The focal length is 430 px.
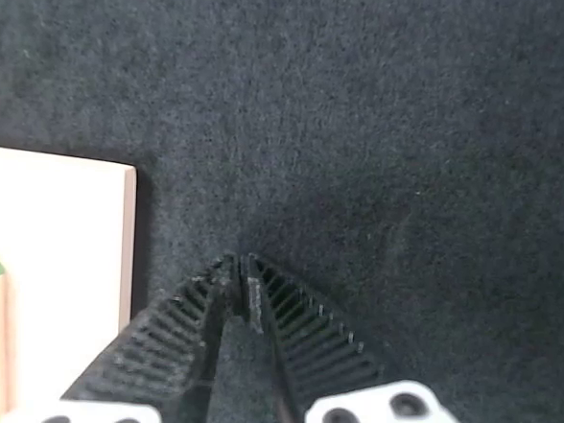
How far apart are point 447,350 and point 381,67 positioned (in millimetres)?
81

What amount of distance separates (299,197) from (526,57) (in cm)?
6.6

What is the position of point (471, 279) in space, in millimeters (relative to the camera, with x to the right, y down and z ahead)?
(52, 19, 122)

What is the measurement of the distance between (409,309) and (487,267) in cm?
2.4

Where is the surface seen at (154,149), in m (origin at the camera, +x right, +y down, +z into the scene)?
(-0.035, -0.017, 0.118)

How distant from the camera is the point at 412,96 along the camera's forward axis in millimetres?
113

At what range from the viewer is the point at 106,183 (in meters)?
0.116

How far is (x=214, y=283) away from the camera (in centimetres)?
10.9

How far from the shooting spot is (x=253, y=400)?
13.3cm

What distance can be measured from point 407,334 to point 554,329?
0.041 metres

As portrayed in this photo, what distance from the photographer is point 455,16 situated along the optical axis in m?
0.108

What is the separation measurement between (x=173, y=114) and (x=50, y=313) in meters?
0.069

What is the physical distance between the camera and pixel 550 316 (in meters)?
0.124

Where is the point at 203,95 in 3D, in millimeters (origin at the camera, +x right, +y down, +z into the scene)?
(-21, -31, 115)

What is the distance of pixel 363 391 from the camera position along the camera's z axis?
0.078 metres

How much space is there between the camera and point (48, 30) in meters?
0.112

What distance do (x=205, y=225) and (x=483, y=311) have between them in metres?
0.082

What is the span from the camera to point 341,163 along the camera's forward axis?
117 mm
